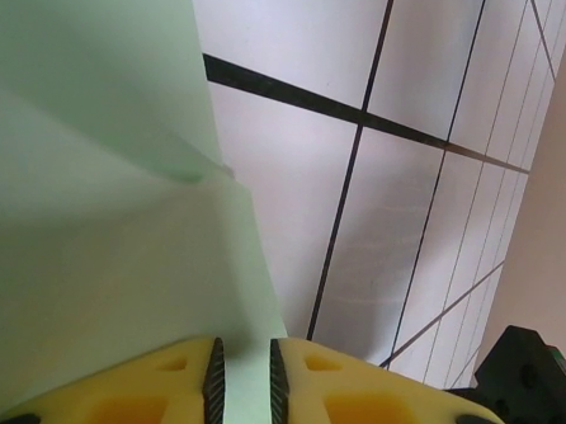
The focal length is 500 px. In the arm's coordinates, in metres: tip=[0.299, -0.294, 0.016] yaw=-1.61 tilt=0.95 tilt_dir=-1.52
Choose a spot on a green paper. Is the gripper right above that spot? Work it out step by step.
Green paper: pixel (45, 225)
Spot straight below the gripper: (204, 338)
Offset right in the picture ≈ -0.029 m
Offset up in the picture ≈ 0.038 m
Picture right, in the arm's axes = (cos(yaw), sin(yaw)) = (cos(-1.61), sin(-1.61)) = (-0.039, -0.999)
Picture up, in the arm's axes = (-sin(yaw), cos(yaw)) = (0.999, -0.039)
Move = offset right × picture right + offset up × picture up = -0.029 × (-0.039, -0.999) + 0.038 × (0.999, -0.039) = (0.039, 0.027) m
Target = tip + move = (0.299, -0.294) + (0.039, 0.027) = (0.338, -0.267) m
Length of the move = √(0.039² + 0.027²) = 0.047 m
Lined up (within 0.02 m)? 0.047 ≥ 0.02, so no
